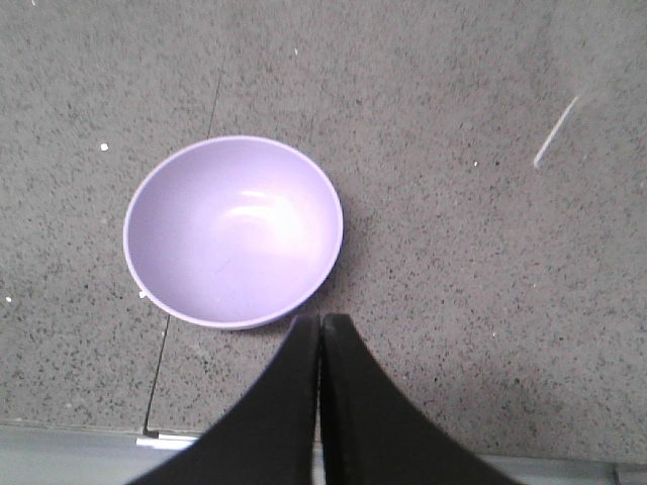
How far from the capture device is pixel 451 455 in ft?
0.214

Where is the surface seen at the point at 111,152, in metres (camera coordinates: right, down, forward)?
(-0.170, -0.061, 0.406)

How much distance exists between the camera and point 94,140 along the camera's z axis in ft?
1.349

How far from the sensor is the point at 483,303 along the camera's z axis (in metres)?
0.352

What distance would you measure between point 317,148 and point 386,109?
73mm

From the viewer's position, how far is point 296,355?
0.095 meters

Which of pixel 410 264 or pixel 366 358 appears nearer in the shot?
pixel 366 358

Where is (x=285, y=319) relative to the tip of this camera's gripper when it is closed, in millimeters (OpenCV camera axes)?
(-25, 33, 220)

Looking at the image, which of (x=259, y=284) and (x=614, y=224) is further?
(x=614, y=224)

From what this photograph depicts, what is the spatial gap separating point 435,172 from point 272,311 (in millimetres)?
178

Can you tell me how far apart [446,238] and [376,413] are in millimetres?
311

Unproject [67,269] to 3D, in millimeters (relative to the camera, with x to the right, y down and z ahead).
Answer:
(-181, 30, 358)

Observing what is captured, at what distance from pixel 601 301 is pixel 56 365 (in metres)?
0.370

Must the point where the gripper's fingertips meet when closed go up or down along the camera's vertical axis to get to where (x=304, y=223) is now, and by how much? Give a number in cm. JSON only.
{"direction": "up", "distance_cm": 3.2}

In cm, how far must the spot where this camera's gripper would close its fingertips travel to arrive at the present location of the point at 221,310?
21.2

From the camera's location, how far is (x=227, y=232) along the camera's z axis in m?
0.357

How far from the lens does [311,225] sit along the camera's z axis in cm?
34.0

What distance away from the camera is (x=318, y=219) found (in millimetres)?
332

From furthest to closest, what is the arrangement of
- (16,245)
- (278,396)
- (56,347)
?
(16,245) > (56,347) > (278,396)

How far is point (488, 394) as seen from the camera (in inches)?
12.73

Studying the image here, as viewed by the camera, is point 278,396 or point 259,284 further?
point 259,284

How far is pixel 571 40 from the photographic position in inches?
18.84

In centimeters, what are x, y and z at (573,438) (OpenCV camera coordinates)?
(15.6, 13.1, 31.3)

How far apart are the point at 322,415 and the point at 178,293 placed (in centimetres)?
22.7

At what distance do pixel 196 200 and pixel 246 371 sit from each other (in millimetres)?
122

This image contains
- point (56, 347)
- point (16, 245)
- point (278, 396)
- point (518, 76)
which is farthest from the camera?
point (518, 76)

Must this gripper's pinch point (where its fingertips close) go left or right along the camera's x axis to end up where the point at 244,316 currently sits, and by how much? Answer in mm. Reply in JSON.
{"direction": "left", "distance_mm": 50}
